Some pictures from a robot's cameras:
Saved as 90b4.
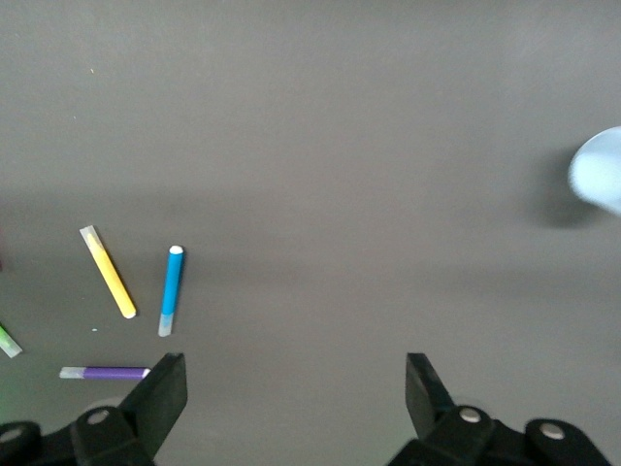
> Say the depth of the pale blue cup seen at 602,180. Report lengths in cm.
around 39.6 cm
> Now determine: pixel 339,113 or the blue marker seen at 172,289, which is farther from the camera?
the blue marker seen at 172,289
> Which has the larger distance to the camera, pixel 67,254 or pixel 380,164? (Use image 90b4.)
pixel 67,254
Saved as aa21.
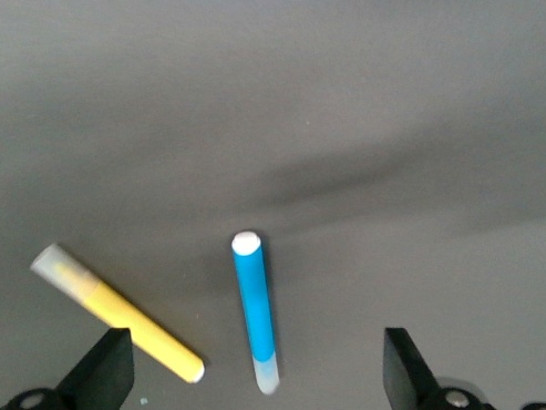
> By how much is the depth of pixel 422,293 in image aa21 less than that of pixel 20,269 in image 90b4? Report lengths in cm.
24.5 cm
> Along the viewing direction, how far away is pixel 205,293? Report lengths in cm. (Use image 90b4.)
around 48.9 cm
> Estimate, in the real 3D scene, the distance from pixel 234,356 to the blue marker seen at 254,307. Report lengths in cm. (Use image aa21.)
around 6.4 cm
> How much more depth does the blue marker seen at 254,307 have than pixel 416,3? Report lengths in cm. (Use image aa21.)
around 8.5 cm
